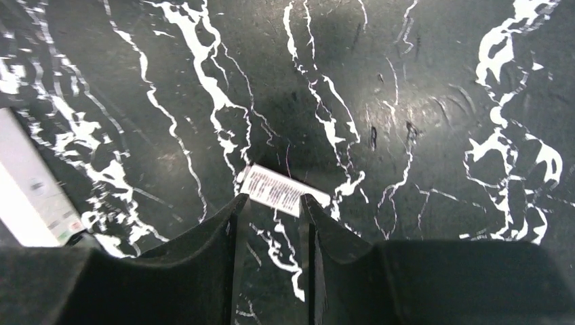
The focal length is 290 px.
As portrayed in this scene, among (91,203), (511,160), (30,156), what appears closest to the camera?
(511,160)

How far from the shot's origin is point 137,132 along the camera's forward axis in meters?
0.190

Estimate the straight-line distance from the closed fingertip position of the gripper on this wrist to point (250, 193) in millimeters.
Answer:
44

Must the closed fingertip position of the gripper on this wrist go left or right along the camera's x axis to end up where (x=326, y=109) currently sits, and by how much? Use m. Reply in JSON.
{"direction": "right", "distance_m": 0.030}

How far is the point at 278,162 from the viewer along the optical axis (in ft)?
0.617

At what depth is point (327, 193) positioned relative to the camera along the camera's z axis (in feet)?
0.635

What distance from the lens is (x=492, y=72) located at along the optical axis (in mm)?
152

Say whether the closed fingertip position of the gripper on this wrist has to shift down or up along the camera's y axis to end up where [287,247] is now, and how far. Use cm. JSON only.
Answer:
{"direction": "down", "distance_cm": 4.3}

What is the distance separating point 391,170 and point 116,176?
7.34 inches

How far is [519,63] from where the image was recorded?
149 mm

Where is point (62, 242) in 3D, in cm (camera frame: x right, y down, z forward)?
(-16.1, 5.5, 20.7)

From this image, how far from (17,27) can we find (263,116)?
0.497 feet

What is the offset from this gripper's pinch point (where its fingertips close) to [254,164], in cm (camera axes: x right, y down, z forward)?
(-1.4, -1.8, 4.1)

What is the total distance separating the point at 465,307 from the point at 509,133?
0.175m

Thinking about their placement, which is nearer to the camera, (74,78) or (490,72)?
(490,72)

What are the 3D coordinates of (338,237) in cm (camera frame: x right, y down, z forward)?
(1.5, 2.2, 8.8)

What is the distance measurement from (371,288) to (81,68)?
20.5 centimetres

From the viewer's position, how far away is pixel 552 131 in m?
0.161

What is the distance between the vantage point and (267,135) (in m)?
0.181

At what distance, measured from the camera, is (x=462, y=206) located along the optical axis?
187 millimetres

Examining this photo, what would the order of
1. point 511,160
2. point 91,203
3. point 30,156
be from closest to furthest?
point 511,160 < point 30,156 < point 91,203

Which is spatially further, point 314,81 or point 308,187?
point 308,187

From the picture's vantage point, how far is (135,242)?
23.1cm

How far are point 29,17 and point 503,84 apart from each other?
265mm

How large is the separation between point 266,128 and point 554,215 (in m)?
0.189

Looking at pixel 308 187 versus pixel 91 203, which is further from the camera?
pixel 91 203

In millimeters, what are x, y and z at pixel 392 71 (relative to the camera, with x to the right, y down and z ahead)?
(56, -51, 157)
